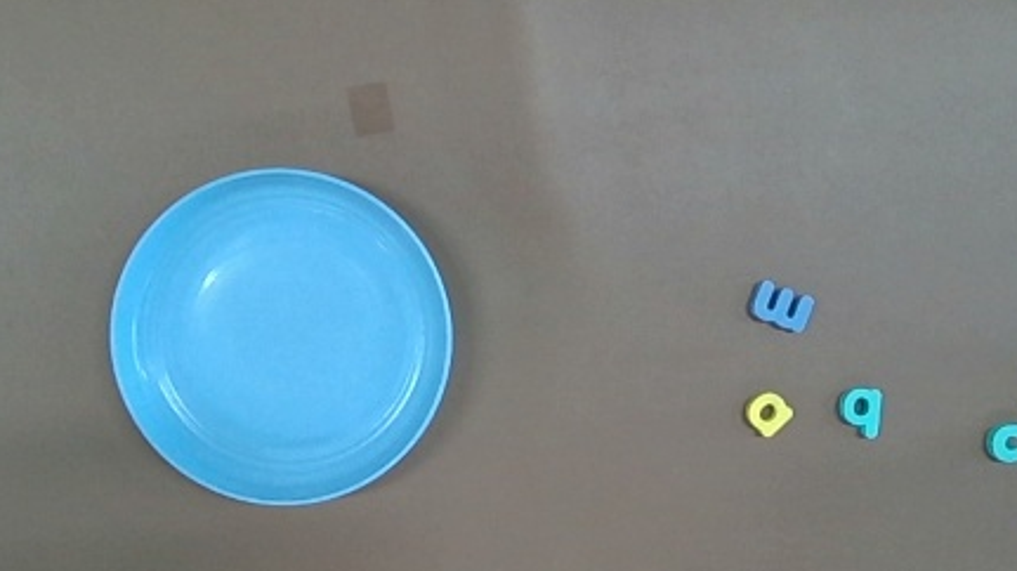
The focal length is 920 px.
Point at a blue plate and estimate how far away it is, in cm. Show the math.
Pixel: (279, 336)
Edge pixels: (161, 216), (402, 458)
Apparent span = √((402 − 161)² + (458 − 216)²) = 342 px
Actual span ≈ 19.9 cm
Distance = focal length × actual span / apparent span = 920 × 19.9 / 342 = 53.5 cm
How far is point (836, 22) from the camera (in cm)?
56.4
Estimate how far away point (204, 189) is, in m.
0.52
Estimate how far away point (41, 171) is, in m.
0.54
